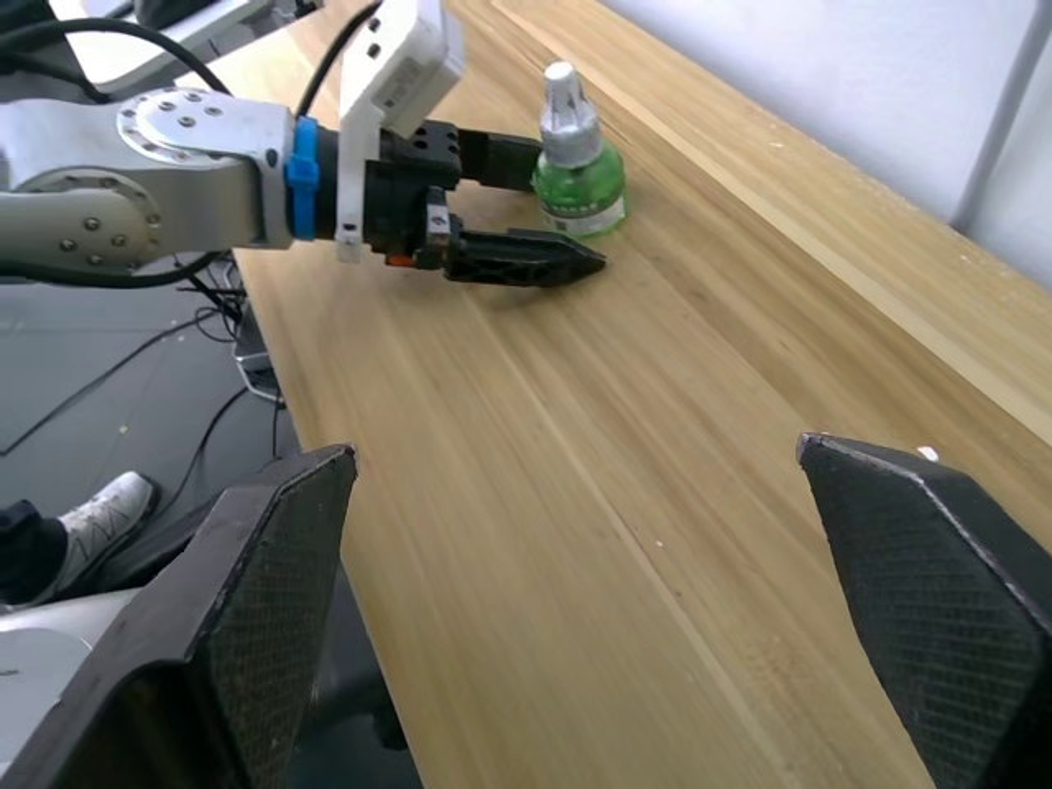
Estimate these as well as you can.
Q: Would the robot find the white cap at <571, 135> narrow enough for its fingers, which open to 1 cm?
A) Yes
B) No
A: B) No
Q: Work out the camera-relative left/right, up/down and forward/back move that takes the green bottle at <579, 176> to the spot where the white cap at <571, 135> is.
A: Left 0.5 cm; up 1.4 cm; back 1.4 cm.
